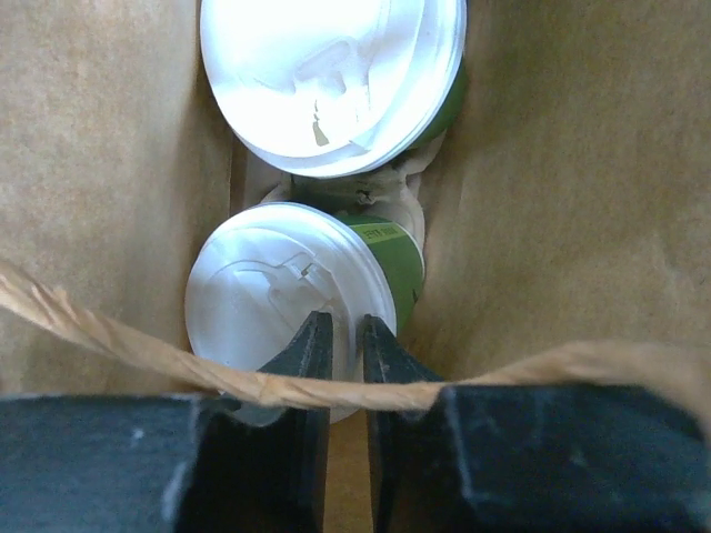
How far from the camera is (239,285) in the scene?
0.484 feet

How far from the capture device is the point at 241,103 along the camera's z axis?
0.505 ft

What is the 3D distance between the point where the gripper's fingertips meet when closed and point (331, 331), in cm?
1.9

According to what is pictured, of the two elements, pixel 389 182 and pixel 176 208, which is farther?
pixel 389 182

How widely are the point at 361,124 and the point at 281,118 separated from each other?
0.099 feet

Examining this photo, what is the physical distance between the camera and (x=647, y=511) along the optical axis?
29 millimetres

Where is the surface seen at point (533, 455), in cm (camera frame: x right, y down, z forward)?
(1.3, 1.3, 3.1)

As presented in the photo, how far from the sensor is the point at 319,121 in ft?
0.469

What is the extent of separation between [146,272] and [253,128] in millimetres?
64

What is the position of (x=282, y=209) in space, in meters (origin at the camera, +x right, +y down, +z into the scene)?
(-0.023, -0.019, 0.138)

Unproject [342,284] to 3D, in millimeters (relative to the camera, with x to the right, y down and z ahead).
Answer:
(-4, 5, 135)

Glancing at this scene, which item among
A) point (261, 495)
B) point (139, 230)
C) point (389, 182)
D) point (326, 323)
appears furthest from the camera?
point (389, 182)

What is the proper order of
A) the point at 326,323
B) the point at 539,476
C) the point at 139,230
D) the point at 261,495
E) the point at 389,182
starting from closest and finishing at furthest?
1. the point at 539,476
2. the point at 261,495
3. the point at 326,323
4. the point at 139,230
5. the point at 389,182

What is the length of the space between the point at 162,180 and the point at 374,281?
90 millimetres

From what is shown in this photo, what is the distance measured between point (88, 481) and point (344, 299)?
107 millimetres

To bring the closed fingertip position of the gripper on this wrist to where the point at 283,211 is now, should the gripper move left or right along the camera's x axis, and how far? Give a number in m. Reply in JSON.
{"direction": "left", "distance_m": 0.019}

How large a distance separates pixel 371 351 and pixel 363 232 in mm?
56

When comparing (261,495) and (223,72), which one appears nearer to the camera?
(261,495)

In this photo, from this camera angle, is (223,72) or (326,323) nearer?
(326,323)

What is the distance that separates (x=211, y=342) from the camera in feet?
0.519

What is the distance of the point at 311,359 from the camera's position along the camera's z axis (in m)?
0.100

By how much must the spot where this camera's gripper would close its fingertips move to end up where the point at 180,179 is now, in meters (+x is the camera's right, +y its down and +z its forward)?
(-0.066, -0.054, 0.022)

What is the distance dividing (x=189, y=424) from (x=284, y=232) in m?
0.106

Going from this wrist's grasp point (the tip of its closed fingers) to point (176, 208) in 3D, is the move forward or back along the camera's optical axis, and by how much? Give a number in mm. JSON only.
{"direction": "forward", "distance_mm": 21}

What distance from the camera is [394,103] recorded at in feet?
0.443

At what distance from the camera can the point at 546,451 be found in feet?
0.103

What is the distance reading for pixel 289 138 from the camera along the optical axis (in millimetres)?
148
